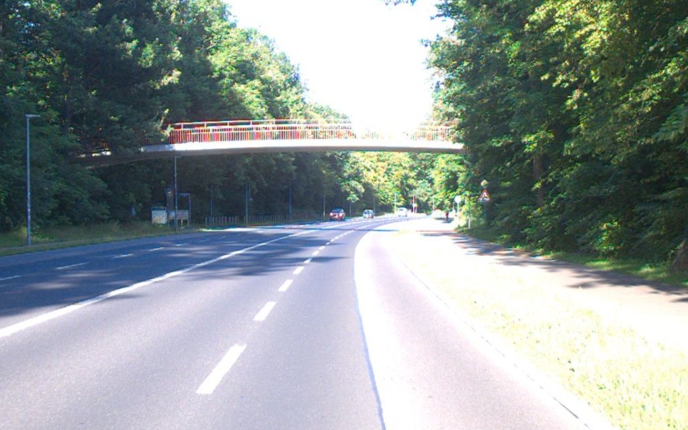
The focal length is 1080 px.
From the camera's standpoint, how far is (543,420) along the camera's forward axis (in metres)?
8.04

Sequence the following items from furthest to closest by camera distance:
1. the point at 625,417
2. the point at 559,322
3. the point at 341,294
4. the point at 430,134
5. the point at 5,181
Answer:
1. the point at 430,134
2. the point at 5,181
3. the point at 341,294
4. the point at 559,322
5. the point at 625,417

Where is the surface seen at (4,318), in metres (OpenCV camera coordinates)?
(-4.48, 1.31, 14.37)

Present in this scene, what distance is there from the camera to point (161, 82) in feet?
224

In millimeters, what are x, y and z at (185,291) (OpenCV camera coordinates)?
(-2797, 1287, 19235)

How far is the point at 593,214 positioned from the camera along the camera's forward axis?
116 ft

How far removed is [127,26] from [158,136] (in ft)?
23.4

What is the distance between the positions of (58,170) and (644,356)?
54.4 meters

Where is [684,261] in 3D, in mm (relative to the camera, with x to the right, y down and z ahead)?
(7774, 1019, 24707)

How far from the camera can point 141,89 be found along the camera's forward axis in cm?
6982

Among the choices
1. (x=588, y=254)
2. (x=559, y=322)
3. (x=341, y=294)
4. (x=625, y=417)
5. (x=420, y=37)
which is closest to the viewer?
(x=625, y=417)

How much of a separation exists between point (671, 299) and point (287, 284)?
296 inches

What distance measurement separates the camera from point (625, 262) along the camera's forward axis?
2859 cm

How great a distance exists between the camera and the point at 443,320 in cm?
1527

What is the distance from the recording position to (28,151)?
52580 millimetres

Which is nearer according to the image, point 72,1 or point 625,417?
point 625,417

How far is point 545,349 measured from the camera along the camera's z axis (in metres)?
11.8

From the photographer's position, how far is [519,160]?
4292 cm

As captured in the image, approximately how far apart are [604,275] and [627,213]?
348 inches

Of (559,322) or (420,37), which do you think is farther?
(420,37)

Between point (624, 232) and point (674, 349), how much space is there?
21.3 m

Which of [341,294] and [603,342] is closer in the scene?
[603,342]

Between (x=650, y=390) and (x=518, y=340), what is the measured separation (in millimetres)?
4036
